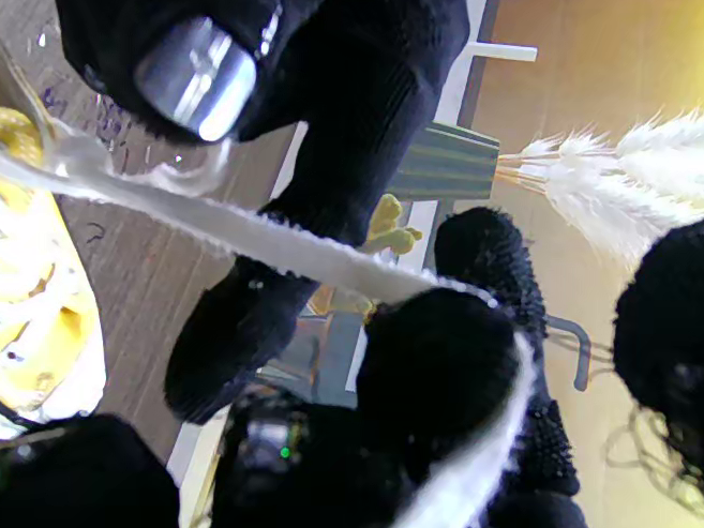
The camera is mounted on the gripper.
1. Along the viewing direction, how far away is pixel 328,349? Reply in plain English.
I'd estimate 548 mm.
2. Along the viewing direction, how far away is pixel 353,170? Reply in plain English.
I'd estimate 148 mm.
3. Along the viewing direction, how far away is pixel 201,79? Reply in plain English.
I'd estimate 102 mm.
4. Along the viewing direction, how far away is pixel 304,214? Reply in plain English.
I'd estimate 147 mm.
5. Along the viewing direction, how far away is pixel 102,276? Reply in plain English.
I'd estimate 361 mm.
